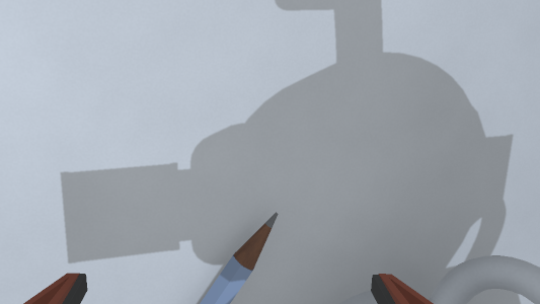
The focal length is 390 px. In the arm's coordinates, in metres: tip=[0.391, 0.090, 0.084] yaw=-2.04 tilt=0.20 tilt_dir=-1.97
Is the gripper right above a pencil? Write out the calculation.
Pencil: pixel (222, 292)
Spot straight below the gripper: (212, 229)
Error right in the image ≈ 0.003 m
Error up in the image ≈ -0.019 m
Image right, in the arm's axes = (cos(yaw), sin(yaw)) = (cos(-2.04), sin(-2.04)) = (-0.452, -0.892)
Image up, in the arm's axes = (-sin(yaw), cos(yaw)) = (0.892, -0.452)
Move = error right · image right + error up · image up = 0.003 · (-0.452, -0.892) + (-0.019) · (0.892, -0.452) = (-0.018, 0.006) m
Goal = tip + move = (0.391, 0.090) + (-0.018, 0.006) = (0.373, 0.096) m
Length of the move = √((-0.018)² + 0.006²) = 0.019 m
Lined up (within 0.02 m)? 0.019 < 0.02, so yes
